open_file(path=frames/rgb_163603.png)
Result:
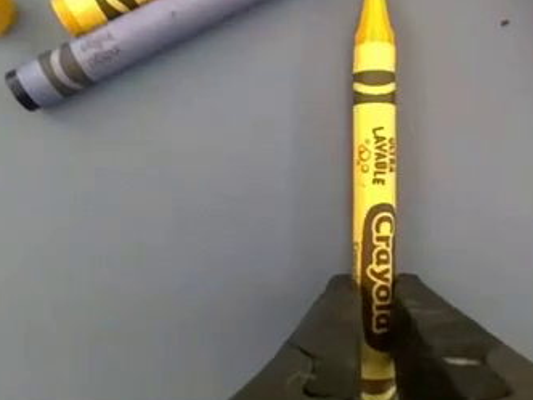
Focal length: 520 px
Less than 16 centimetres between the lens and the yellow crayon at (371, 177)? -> Yes.
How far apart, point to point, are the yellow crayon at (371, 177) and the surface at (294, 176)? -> 1.4 centimetres.
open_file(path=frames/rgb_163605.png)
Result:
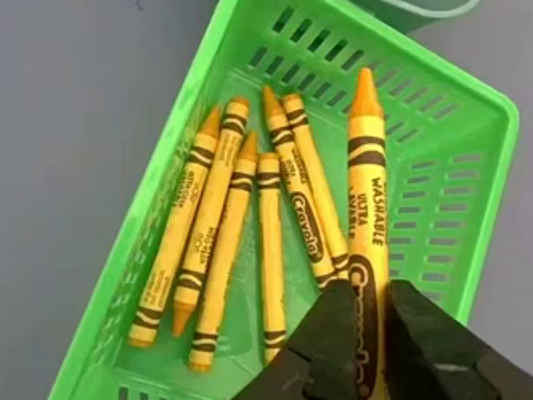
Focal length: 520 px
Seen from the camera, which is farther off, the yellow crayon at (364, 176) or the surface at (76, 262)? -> The surface at (76, 262).
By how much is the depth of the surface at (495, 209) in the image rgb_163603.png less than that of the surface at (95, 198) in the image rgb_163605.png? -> 9.6 centimetres.
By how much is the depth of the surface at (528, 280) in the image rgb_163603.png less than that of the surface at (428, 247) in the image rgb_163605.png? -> 9.9 centimetres.
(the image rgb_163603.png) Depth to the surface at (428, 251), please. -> 9.7 centimetres.
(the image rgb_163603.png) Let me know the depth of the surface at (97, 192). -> 9.9 centimetres.
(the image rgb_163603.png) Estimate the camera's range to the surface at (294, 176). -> 9.8 centimetres.
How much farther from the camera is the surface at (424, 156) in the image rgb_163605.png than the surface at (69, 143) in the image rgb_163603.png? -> 12.1 centimetres.
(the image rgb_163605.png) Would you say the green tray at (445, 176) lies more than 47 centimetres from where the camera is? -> No.
